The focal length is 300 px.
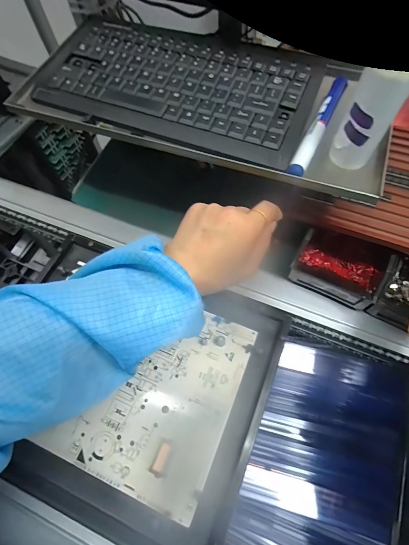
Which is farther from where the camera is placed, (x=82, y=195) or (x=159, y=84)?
(x=82, y=195)

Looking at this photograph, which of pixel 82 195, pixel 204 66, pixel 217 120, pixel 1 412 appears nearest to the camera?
pixel 1 412

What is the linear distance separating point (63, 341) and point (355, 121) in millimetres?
299

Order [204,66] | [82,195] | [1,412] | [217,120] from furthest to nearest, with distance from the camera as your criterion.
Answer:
[82,195]
[204,66]
[217,120]
[1,412]

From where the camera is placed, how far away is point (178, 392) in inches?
13.79

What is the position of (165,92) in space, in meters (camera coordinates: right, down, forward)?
(-0.043, -0.196, 0.328)

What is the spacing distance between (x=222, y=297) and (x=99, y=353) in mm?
180

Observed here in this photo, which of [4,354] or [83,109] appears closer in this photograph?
[4,354]

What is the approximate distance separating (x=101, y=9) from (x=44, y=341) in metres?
0.453

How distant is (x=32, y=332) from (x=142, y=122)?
9.16 inches

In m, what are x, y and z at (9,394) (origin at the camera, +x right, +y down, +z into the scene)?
(-0.144, 0.091, 0.223)

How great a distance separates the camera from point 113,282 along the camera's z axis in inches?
9.85

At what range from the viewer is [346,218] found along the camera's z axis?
0.356 m

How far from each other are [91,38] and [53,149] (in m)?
0.437

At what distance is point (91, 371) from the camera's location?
26.6cm

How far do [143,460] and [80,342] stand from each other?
16.8 cm

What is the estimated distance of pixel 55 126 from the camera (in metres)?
0.732

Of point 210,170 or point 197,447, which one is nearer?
point 197,447

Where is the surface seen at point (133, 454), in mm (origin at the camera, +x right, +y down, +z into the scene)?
(-76, 195, 323)

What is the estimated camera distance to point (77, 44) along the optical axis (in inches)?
14.39

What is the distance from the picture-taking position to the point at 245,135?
29.9cm

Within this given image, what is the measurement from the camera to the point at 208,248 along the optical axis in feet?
0.872

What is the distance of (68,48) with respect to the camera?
1.195 ft
